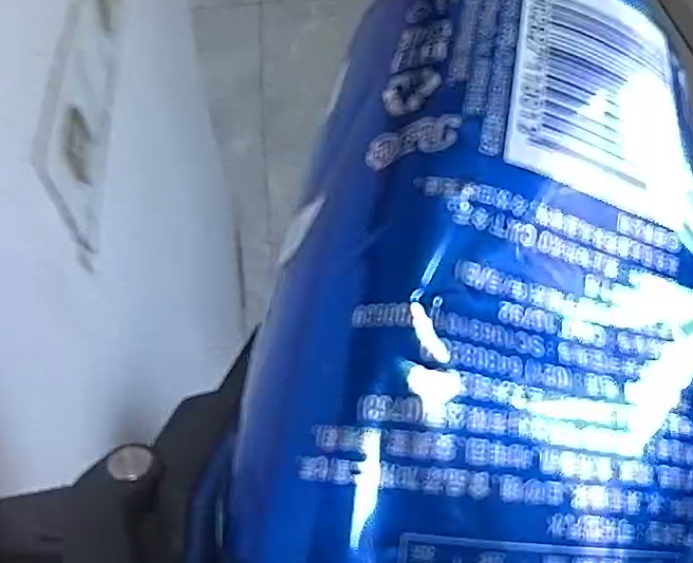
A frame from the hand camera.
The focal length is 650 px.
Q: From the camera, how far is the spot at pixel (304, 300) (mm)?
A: About 80 millimetres.
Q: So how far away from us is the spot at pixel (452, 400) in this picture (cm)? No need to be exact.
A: 7 centimetres or so.
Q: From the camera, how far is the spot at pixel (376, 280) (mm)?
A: 74 millimetres from the camera.
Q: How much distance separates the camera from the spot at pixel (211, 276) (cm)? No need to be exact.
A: 71 centimetres from the camera.
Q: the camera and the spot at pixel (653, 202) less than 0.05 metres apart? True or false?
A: False.
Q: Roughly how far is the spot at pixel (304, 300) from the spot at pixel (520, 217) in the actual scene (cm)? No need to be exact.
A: Roughly 3 centimetres in a straight line.
